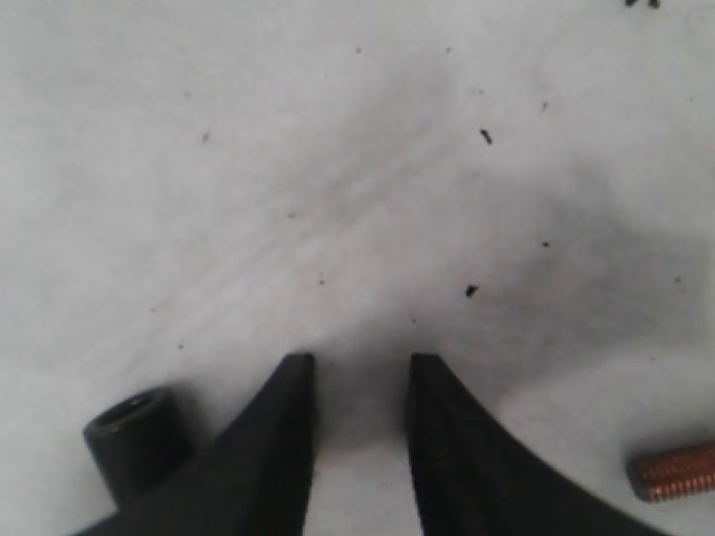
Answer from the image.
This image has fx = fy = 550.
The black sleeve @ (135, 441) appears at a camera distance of 10.6 cm.
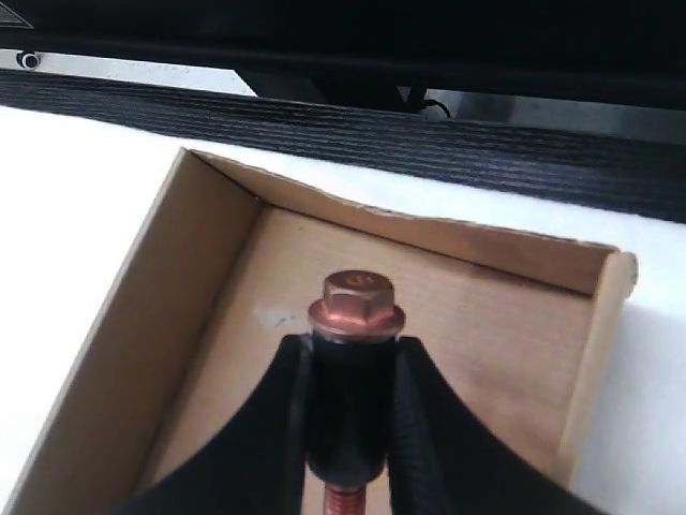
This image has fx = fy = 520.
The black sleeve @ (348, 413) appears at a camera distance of 10.6 cm.
